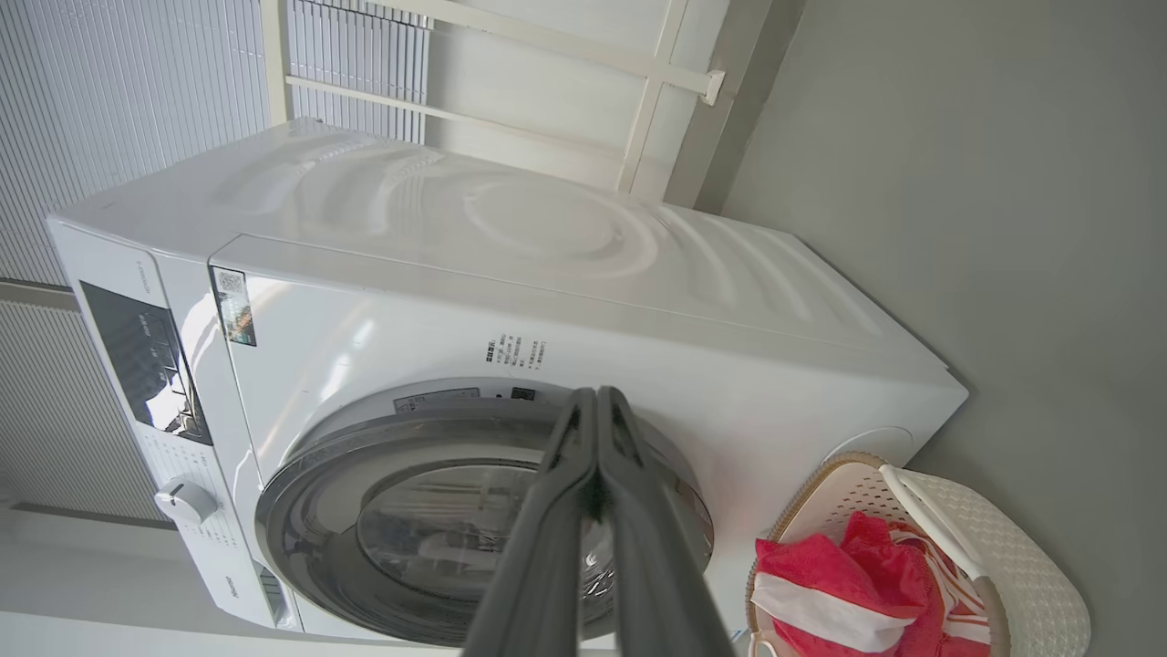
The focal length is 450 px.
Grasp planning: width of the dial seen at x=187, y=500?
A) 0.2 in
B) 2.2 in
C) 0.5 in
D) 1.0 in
B)
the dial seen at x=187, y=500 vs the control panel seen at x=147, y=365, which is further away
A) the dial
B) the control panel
A)
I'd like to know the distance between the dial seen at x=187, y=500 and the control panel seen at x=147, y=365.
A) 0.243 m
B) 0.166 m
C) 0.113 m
B)
